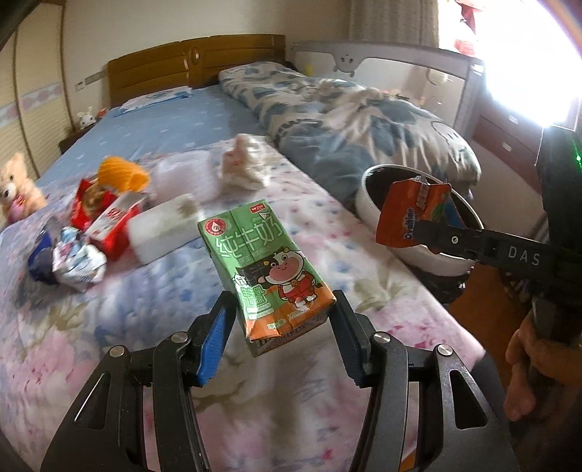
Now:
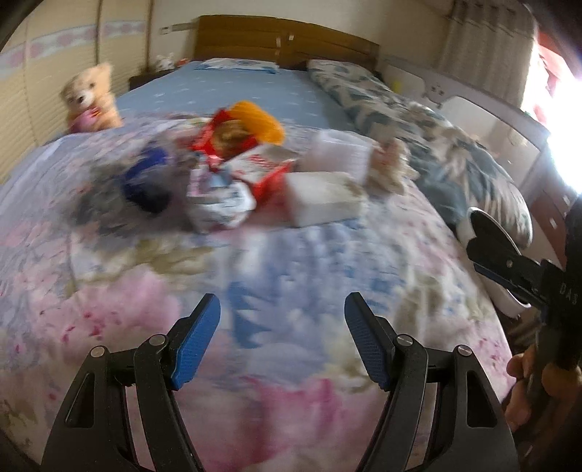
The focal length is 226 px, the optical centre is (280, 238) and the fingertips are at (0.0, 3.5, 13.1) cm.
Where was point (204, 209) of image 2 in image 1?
[67, 276]
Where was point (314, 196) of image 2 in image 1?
[145, 234]
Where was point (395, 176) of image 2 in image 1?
[250, 172]
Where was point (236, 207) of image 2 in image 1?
[89, 266]
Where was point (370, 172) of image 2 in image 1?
[225, 179]
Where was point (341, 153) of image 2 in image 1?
[177, 177]
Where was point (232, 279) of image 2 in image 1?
[97, 324]
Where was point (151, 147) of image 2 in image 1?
[42, 233]
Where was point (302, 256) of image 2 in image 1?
[145, 291]
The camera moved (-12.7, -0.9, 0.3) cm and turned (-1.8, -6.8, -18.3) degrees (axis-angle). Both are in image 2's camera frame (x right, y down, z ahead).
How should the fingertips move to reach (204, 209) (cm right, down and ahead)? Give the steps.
In image 1: (67, 276)
Lens distortion: too large to triangulate
Depth ≈ 15.9 cm
Right of the camera ≈ -5.6 cm
Down from the camera ≈ -2.2 cm
Offset = (right, down, depth) - fingertips = (-5.6, -2.2, 15.9) - (0.0, 3.5, 13.1) = (-5.6, -5.7, 2.8) cm
Between the fingers? no
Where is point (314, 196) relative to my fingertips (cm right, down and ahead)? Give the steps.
In image 1: (145, 234)
Lens distortion: too large to triangulate
Depth ≈ 19.6 cm
Right of the camera = (x - centre x) × depth / focal length = (314 - 280) × 19.6 / 226 = 2.9 cm
Down from the camera = (y - centre y) × depth / focal length = (196 - 238) × 19.6 / 226 = -3.6 cm
Offset = (right, down, depth) - fingertips = (2.9, -3.6, 19.6) - (0.0, 3.5, 13.1) = (2.9, -7.1, 6.5) cm
Between the fingers? no
